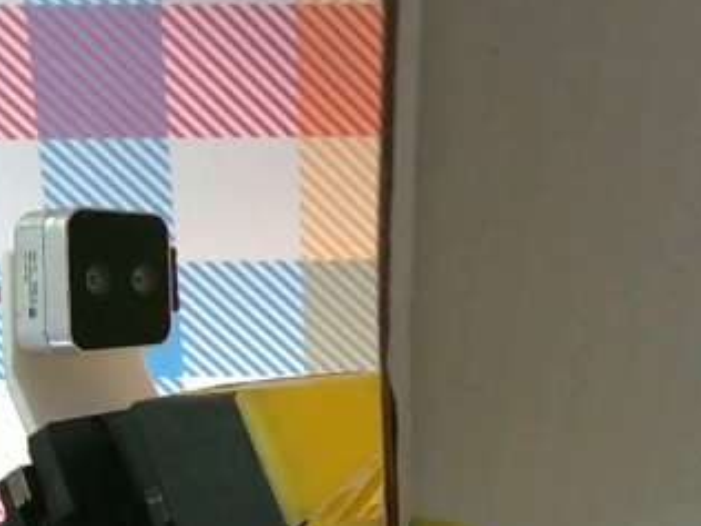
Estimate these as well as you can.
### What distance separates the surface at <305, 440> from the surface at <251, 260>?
Straight line: 16 inches.

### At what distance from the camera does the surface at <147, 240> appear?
Its depth is about 11 inches.

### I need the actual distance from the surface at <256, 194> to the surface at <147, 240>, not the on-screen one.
The distance is about 13 inches.

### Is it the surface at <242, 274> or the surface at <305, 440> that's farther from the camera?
Looks like the surface at <242, 274>.

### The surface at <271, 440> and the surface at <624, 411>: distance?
About 5 inches, straight-line.

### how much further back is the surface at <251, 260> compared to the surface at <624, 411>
20 inches, approximately.

